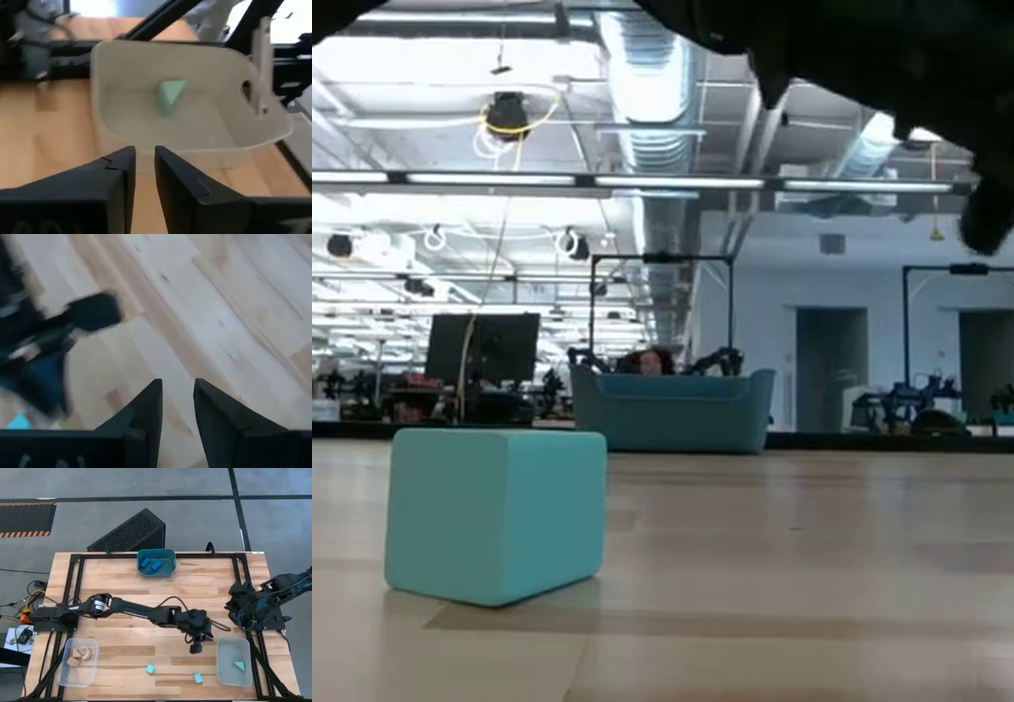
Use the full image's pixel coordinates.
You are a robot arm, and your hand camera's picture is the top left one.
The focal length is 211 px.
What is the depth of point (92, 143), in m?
0.250
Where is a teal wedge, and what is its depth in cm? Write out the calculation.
Location: (171, 94)
Opposite edges: (159, 107), (175, 80)
Apparent span = sqrt((175 - 159)**2 + (107 - 80)**2) = 31 px
Physical span ~ 4.4 cm
Distance from the camera = focal length * physical span / apparent span = 211 * 4.4 / 31 = 29.9 cm
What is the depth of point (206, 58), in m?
0.270
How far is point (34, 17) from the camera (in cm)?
34.7
